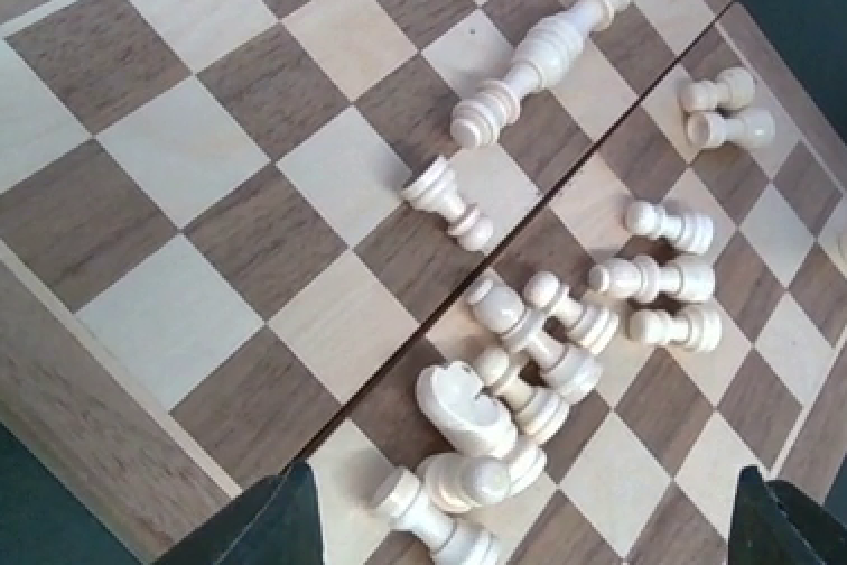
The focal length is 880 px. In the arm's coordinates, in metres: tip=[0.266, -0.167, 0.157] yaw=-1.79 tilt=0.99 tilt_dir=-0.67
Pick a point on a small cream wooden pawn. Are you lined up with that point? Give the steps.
Small cream wooden pawn: pixel (462, 545)
Where the gripper would land if lowered vertically: (213, 557)
Gap right in the picture ≈ 0.054 m
Gap up in the picture ≈ 0.004 m
Picture right, in the arm's axes = (cos(yaw), sin(yaw)) = (cos(-1.79), sin(-1.79)) = (-0.217, -0.976)
Picture up, in the arm's axes = (-sin(yaw), cos(yaw)) = (0.976, -0.217)
Move = gap right × picture right + gap up × picture up = 0.054 × (-0.217, -0.976) + 0.004 × (0.976, -0.217) = (-0.008, -0.054) m
Goal = tip + move = (0.266, -0.167) + (-0.008, -0.054) = (0.258, -0.221) m
Distance to move = √((-0.008)² + (-0.054)²) = 0.055 m
Lined up (within 0.02 m)? 0.055 ≥ 0.02, so no
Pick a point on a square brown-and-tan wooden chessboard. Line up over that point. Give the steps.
Square brown-and-tan wooden chessboard: pixel (119, 126)
Where the gripper would land if lowered vertically: (213, 557)
Gap right in the picture ≈ -0.037 m
Gap up in the picture ≈ 0.095 m
Picture right, in the arm's axes = (cos(yaw), sin(yaw)) = (cos(-1.79), sin(-1.79)) = (-0.217, -0.976)
Picture up, in the arm's axes = (-sin(yaw), cos(yaw)) = (0.976, -0.217)
Move = gap right × picture right + gap up × picture up = -0.037 × (-0.217, -0.976) + 0.095 × (0.976, -0.217) = (0.101, 0.015) m
Goal = tip + move = (0.266, -0.167) + (0.101, 0.015) = (0.367, -0.152) m
Distance to move = √(0.101² + 0.015²) = 0.102 m
Lined up already (within 0.02 m)? 0.102 ≥ 0.02, so no
